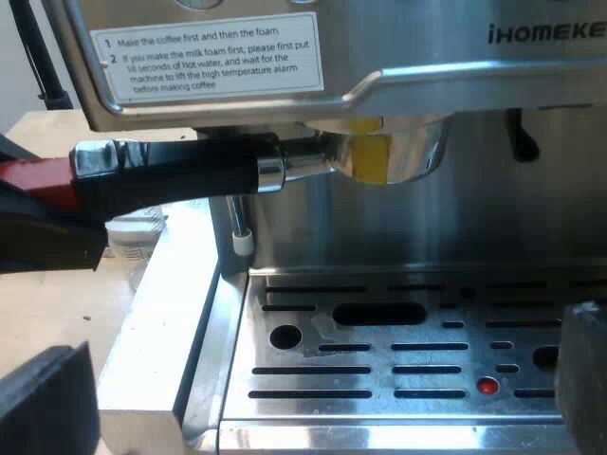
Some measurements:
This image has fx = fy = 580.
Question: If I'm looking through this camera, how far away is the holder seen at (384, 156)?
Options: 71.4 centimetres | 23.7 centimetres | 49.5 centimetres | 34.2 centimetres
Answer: 23.7 centimetres

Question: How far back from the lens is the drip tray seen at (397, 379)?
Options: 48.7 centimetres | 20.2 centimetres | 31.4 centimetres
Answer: 31.4 centimetres

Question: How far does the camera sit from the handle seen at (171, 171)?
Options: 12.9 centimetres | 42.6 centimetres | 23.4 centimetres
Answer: 23.4 centimetres

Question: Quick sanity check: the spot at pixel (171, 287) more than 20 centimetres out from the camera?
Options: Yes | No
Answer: Yes

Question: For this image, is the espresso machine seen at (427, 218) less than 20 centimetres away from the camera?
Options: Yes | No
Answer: No

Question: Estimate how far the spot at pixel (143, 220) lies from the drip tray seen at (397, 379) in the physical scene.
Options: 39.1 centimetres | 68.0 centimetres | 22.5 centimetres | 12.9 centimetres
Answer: 22.5 centimetres

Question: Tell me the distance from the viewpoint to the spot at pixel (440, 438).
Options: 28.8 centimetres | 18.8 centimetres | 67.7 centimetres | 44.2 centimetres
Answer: 28.8 centimetres

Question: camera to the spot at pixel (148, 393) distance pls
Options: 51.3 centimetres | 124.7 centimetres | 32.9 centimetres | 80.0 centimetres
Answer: 32.9 centimetres

